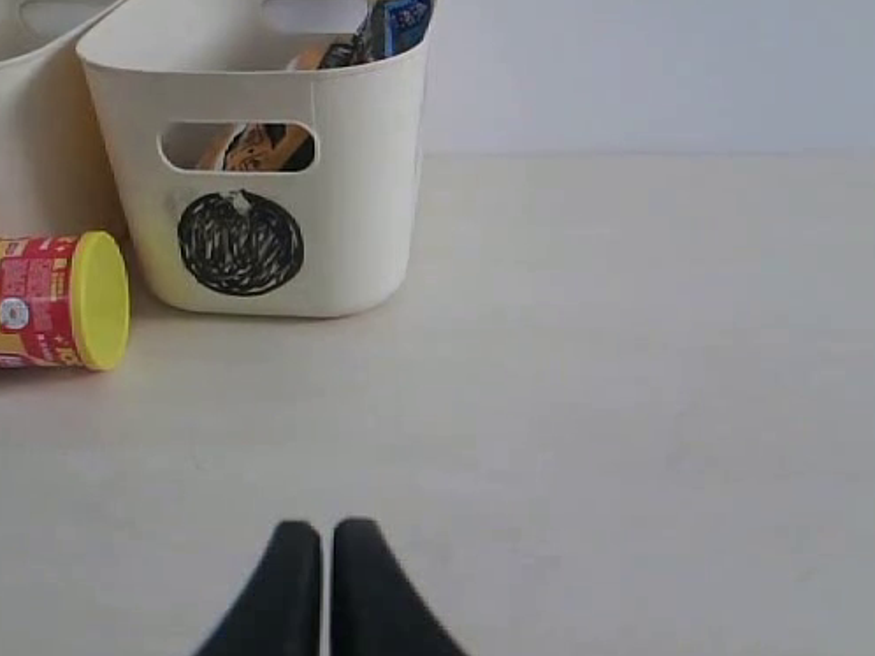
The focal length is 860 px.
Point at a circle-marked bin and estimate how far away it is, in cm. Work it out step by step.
Pixel: (310, 243)
Edges: (106, 139), (419, 139)
Apparent span = 419 - 106 = 313 px
True span ≈ 16.1 cm
Depth = focal length · true span / apparent span = 860 · 16.1 / 313 = 44.2 cm
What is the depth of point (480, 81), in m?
0.635
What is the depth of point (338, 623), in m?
0.097
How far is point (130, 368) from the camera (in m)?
0.459
